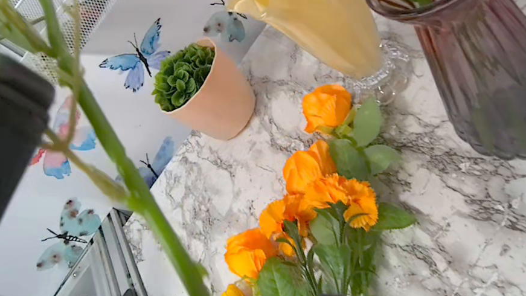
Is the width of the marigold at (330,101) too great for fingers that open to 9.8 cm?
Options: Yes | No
No
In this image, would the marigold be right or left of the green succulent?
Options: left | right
right
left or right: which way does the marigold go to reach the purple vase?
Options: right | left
right
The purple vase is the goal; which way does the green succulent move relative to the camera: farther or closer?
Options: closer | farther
closer
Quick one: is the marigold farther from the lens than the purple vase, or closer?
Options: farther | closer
farther
